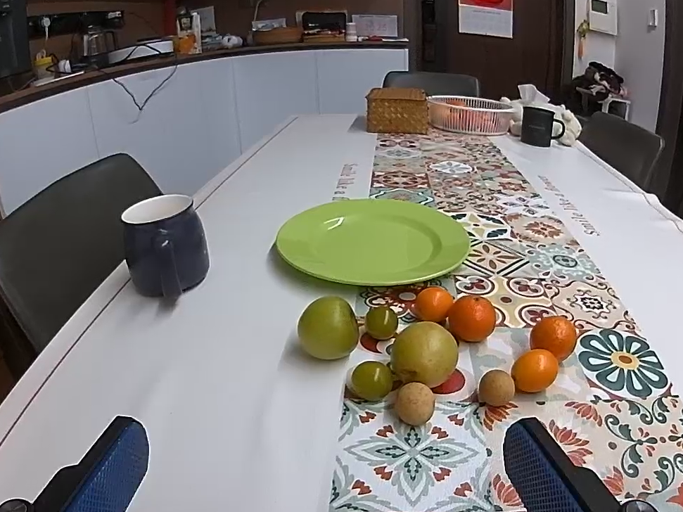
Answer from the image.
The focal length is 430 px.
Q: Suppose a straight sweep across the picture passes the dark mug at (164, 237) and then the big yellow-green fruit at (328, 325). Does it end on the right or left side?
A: Right
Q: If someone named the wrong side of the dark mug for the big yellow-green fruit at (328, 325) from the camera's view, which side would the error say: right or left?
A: Left
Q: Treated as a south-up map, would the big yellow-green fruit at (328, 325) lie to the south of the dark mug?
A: No
